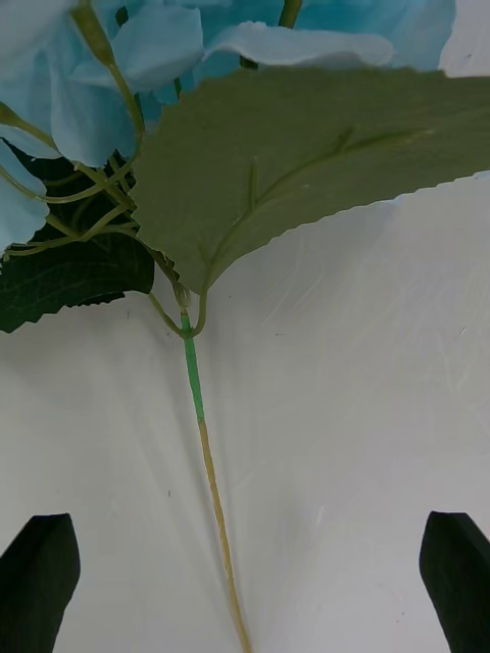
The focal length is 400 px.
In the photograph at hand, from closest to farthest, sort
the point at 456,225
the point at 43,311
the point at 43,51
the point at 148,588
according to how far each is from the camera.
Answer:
the point at 43,51
the point at 43,311
the point at 456,225
the point at 148,588

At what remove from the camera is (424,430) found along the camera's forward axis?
0.558ft

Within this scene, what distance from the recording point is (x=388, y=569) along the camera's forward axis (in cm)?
18.1

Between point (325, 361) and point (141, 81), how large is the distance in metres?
0.12

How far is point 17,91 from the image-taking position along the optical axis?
7.4cm

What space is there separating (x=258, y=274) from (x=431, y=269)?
0.07m

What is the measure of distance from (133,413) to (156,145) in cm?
12.0

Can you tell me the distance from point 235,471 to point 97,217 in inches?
4.61

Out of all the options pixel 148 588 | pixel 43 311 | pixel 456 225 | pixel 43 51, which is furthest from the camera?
pixel 148 588

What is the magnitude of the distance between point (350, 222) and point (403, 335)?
1.99 inches

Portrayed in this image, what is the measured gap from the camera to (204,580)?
18.1 cm

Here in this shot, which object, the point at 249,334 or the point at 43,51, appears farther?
the point at 249,334

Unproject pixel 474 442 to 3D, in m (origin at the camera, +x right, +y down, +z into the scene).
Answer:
(0.101, 0.049, 0.171)

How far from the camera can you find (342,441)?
17.1 centimetres

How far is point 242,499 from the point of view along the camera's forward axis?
175 millimetres

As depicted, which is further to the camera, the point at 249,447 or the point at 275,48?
the point at 249,447

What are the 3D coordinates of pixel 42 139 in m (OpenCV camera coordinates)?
(-0.041, -0.039, 0.083)

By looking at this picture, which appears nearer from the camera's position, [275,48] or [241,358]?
[275,48]

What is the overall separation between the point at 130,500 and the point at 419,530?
129 mm

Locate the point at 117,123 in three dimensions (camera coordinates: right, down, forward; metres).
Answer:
(-0.028, -0.046, 0.090)

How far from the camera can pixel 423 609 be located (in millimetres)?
184

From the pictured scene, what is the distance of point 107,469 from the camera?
0.17 metres

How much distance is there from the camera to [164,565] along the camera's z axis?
180 millimetres
